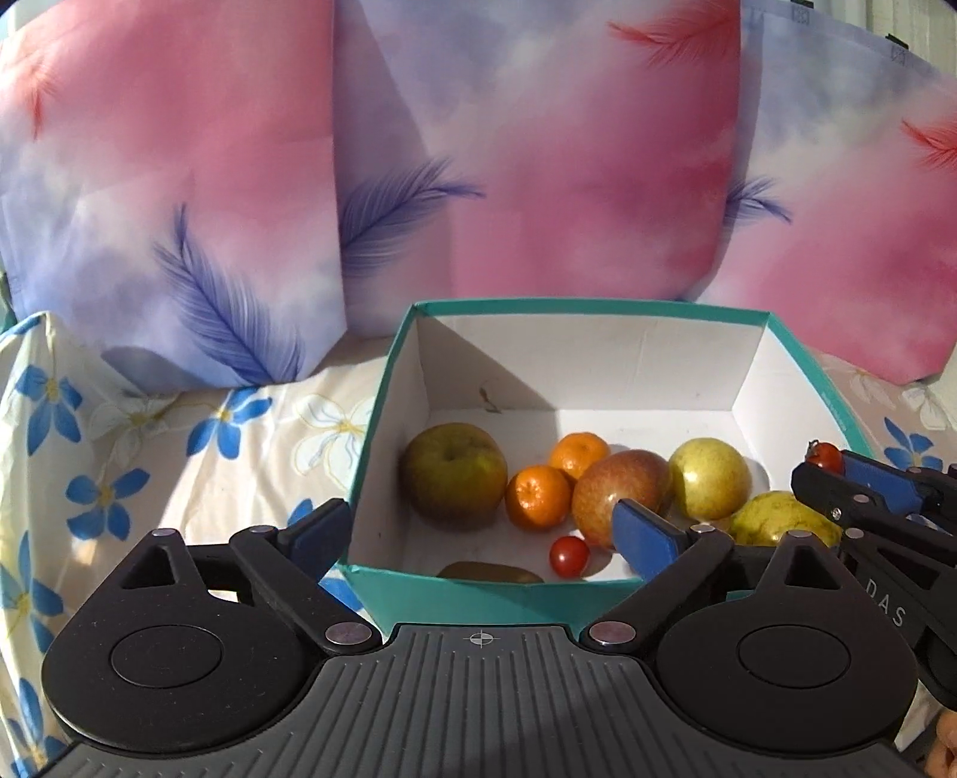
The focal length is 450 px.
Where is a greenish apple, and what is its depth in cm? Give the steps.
Pixel: (453, 468)
Endpoints: (399, 476), (507, 476)
Apparent span = 507 − 399 = 108 px
True span ≈ 6.6 cm
Distance from the camera = focal length × true span ÷ apparent span = 450 × 6.6 ÷ 108 = 27.5 cm
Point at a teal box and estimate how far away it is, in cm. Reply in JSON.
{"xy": [639, 374], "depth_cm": 34.6}
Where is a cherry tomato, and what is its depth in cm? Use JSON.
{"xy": [569, 552], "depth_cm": 25.8}
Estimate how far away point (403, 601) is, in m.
0.178
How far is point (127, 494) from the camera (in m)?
0.314
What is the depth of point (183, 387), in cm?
39.5
